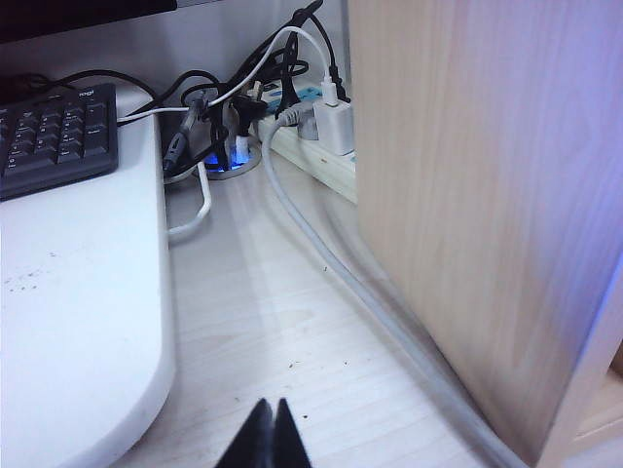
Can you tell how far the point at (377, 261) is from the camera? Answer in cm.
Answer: 32.7 cm from the camera.
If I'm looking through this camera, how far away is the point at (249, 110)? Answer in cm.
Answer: 47.6 cm.
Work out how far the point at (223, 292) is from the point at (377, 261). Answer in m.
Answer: The distance is about 0.114 m.
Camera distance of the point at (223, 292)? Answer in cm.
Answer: It's roughly 32.0 cm from the lens.
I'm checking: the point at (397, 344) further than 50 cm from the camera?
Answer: no
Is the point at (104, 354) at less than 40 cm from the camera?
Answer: yes
